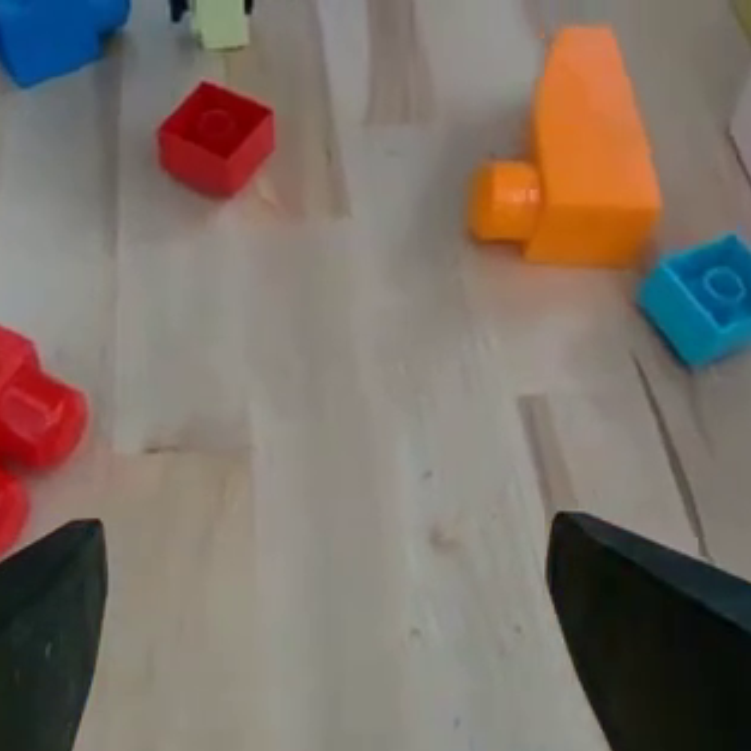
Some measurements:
the red block near (219, 128) aperture needed ... 3.6 cm
the red block near (219, 128) depth estimate ... 28.8 cm
